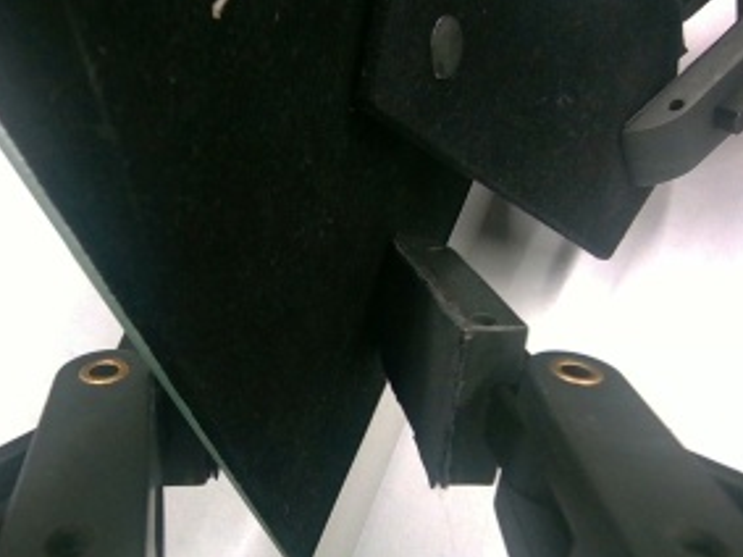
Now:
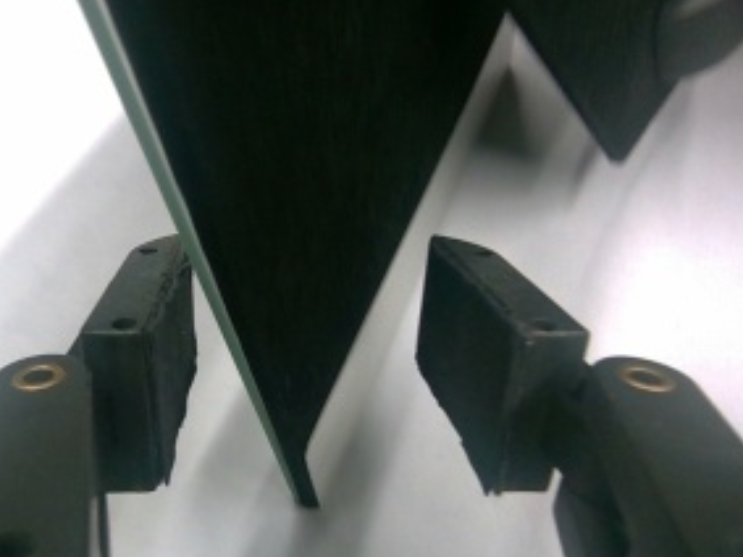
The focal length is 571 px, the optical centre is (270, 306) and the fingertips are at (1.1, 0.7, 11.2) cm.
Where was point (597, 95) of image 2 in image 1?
[562, 201]
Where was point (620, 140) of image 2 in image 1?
[600, 237]
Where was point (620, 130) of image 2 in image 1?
[599, 228]
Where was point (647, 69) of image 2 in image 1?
[620, 177]
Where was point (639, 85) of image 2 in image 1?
[615, 189]
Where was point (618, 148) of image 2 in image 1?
[597, 244]
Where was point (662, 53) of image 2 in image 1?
[633, 163]
